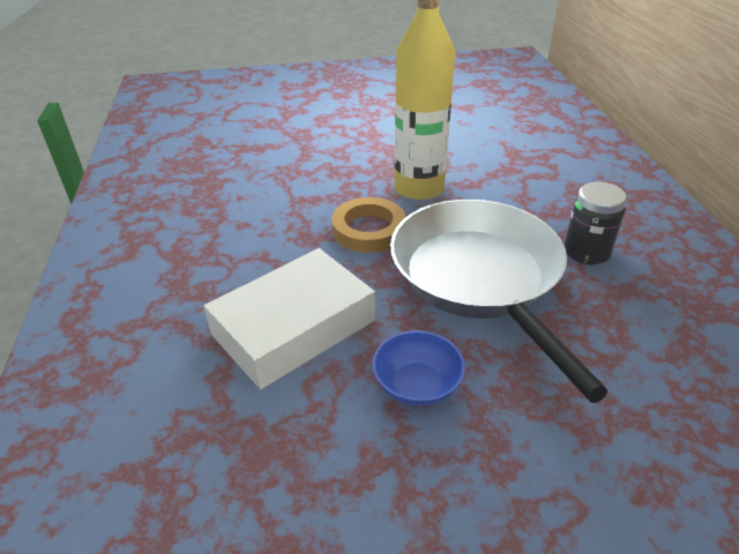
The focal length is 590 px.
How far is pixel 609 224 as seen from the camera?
80.3 cm

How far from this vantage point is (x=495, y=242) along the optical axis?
0.89 m

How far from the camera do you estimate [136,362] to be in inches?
28.52

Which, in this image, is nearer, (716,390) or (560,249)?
(716,390)

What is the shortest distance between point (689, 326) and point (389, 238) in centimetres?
41.8

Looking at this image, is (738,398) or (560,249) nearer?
(738,398)

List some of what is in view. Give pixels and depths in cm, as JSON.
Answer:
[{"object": "pan", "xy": [489, 270], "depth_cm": 84.3}, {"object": "bottle", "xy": [423, 104], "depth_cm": 88.5}, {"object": "box", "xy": [290, 315], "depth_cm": 71.0}]

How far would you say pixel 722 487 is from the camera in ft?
1.93

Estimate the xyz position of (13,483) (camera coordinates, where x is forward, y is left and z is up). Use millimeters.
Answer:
(603, 364, -210)

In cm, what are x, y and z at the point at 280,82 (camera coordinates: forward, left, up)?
(138.1, 20.9, 45.5)

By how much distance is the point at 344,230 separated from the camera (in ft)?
2.92

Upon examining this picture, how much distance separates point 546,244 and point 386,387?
0.35 metres

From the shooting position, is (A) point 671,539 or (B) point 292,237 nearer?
(A) point 671,539

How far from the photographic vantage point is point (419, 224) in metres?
0.89

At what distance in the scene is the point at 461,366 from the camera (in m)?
0.67

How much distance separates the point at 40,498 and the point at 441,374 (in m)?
0.44

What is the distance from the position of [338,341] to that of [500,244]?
30.7 cm

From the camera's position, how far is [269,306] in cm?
72.2
